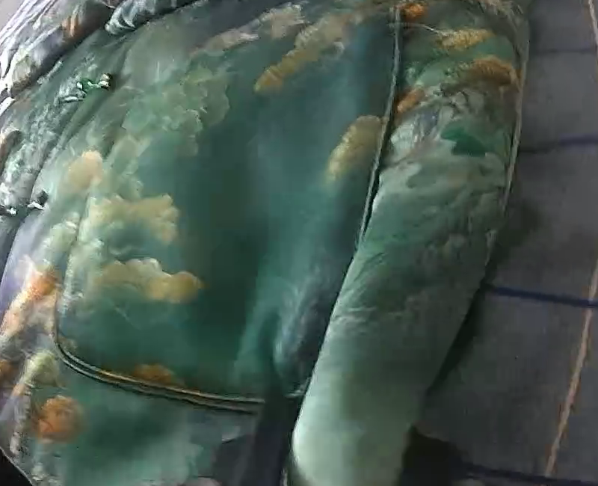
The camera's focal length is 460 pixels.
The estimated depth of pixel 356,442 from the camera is 3.1 inches.
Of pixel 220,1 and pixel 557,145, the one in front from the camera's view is pixel 557,145.
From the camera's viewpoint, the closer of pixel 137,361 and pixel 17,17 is pixel 137,361.
